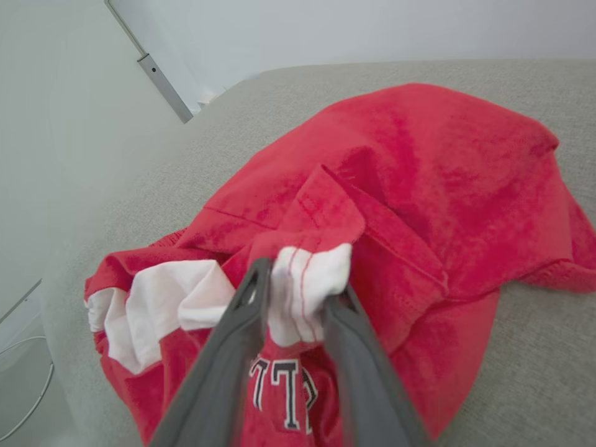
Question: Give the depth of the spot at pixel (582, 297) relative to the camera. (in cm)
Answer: 12.3 cm

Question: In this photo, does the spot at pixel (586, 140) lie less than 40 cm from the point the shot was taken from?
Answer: yes

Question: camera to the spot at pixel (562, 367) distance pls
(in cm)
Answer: 11.2 cm

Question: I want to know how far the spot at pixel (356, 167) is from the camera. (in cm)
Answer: 14.1 cm

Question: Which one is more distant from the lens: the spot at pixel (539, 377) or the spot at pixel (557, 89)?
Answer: the spot at pixel (557, 89)

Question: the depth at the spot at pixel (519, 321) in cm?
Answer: 13.0 cm

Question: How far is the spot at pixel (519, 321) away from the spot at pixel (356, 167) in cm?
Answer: 10.0 cm

